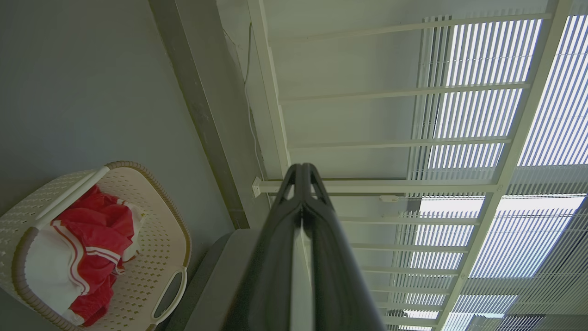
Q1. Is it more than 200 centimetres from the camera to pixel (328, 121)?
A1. no

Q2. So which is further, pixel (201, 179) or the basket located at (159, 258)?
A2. pixel (201, 179)

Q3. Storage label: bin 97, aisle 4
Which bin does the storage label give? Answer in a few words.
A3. Bin 97

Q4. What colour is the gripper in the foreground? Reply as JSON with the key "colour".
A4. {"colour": "black"}

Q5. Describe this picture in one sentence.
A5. A gripper is seen in front of a plastic basket holding some clothes, in a space with a pale frame and bright slatted openings.

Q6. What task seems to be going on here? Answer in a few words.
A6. Handling laundry

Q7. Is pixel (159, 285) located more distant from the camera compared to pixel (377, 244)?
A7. no

